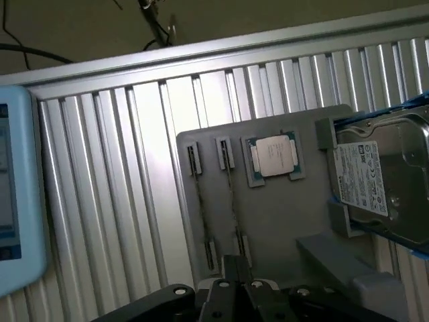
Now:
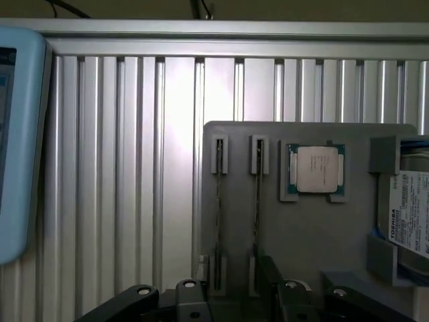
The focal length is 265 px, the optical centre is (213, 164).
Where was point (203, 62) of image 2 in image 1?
[165, 84]
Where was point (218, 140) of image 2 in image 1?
[189, 147]
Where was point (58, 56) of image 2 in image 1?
[42, 101]
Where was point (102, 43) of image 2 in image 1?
[77, 84]
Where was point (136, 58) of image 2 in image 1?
[108, 91]
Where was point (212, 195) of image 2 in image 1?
[194, 193]
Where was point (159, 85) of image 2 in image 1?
[132, 110]
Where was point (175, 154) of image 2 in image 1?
[157, 165]
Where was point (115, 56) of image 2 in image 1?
[90, 93]
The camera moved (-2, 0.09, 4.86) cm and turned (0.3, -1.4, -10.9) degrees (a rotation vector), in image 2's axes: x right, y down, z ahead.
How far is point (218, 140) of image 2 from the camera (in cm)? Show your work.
Same point in image 1: (189, 147)
Lens distortion: small
Corrected for the turn = (189, 147) rotated by (-0.3, 1.4, 10.9) degrees = (199, 145)
Disparity in x = 199 - 218 = -19 px
Pixels from centre = 199 - 213 = -14 px
Depth = (focal length × move right - pixels from centre × move ahead) / disparity = (265 × (-2) - (-14) × 4.86) / (-19) = (-530 - (-68.04)) / (-19) = -461.96 / (-19) = 24.3 cm
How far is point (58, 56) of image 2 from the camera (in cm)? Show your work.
Same point in image 1: (42, 101)
Lens distortion: small
Corrected for the turn = (42, 101) rotated by (-0.3, 1.4, 10.9) degrees = (66, 73)
Disparity in y = 73 - 56 = 17 px
Pixels from centre = 73 - 164 = -91 px
Depth = (focal length × move down - pixels from centre × move ahead) / disparity = (265 × 0.09 - (-91) × 4.86) / 17 = (23.85 - (-442.26)) / 17 = 466.11 / 17 = 27.4 cm
